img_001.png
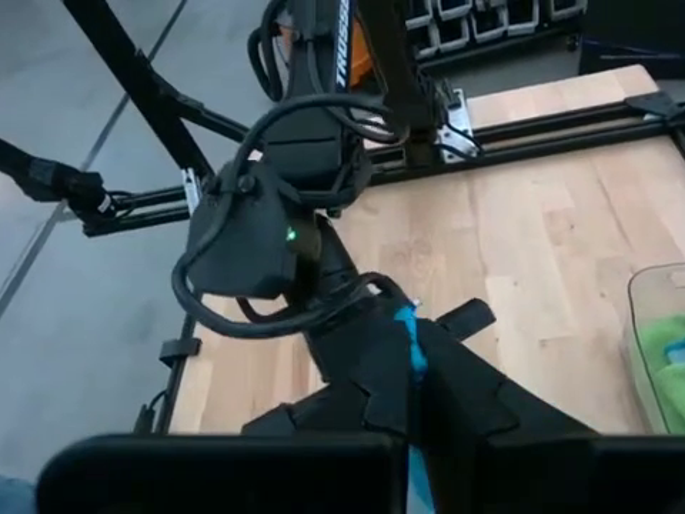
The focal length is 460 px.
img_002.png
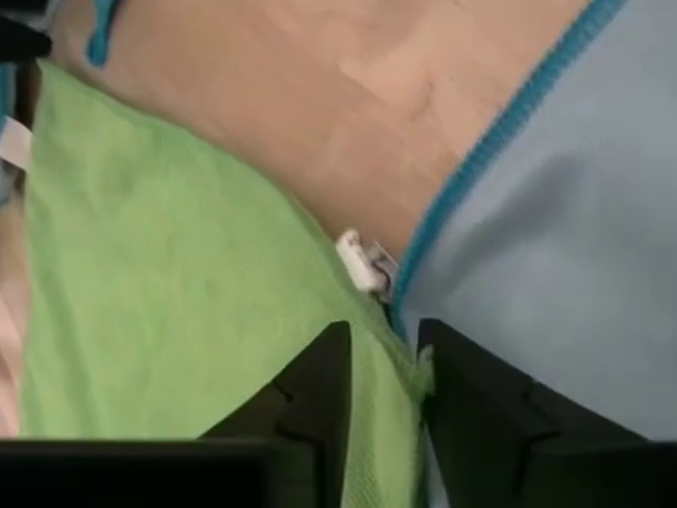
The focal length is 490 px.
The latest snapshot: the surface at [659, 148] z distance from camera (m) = 0.1
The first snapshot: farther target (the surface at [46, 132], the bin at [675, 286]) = surface at [46, 132]
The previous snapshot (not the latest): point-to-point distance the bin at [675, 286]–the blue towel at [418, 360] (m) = 0.6
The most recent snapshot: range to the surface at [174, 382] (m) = 0.2
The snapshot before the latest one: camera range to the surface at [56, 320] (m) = 2.0
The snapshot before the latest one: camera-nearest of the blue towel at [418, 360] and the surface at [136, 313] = blue towel at [418, 360]
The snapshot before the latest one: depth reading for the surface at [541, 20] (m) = 2.0
